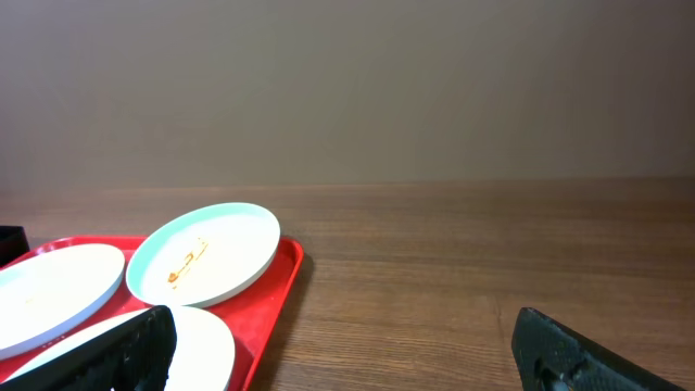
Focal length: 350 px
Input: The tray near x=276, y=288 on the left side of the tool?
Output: Yes.
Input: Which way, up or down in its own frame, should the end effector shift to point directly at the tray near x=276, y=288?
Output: Down.
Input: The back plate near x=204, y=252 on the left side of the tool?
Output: Yes.
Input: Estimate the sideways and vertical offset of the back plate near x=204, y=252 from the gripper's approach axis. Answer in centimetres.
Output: Left 18 cm and down 18 cm.
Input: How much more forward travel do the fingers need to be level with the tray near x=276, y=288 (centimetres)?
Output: Around 24 cm.
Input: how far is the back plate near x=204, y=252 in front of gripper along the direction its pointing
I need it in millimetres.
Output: Around 306 mm.
